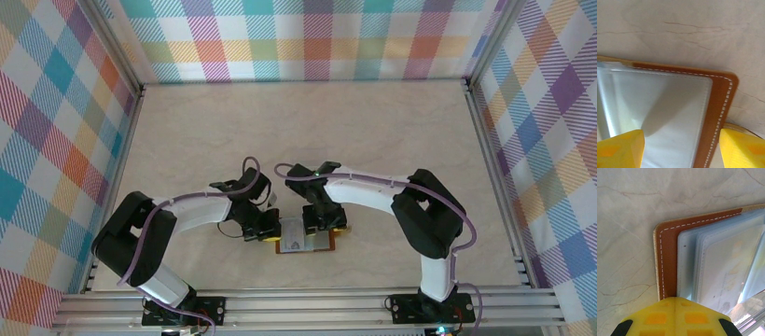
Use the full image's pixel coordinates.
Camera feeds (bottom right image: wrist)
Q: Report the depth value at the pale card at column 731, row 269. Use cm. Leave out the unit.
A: 9.8
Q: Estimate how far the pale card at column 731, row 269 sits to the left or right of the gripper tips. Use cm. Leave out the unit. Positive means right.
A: 4.1
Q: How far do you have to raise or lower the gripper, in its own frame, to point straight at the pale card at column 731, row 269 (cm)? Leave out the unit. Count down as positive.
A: -1.8
